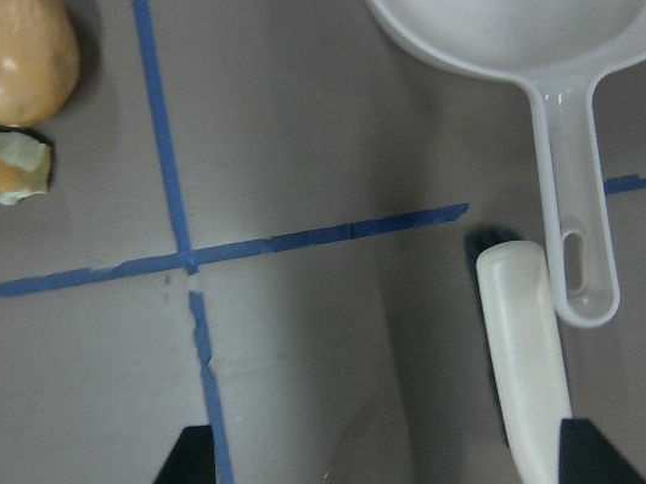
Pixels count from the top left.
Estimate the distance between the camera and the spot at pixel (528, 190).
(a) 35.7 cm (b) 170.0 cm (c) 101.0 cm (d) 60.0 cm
a
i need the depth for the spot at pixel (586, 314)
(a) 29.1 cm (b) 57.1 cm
a
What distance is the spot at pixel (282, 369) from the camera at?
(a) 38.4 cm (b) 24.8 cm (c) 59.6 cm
a
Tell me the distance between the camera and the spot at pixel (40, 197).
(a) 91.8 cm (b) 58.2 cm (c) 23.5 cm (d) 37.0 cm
d
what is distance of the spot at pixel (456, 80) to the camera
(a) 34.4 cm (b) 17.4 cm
a
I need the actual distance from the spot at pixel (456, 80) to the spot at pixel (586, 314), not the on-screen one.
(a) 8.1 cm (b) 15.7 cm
b
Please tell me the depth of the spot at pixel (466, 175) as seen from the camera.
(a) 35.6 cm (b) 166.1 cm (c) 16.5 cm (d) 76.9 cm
a
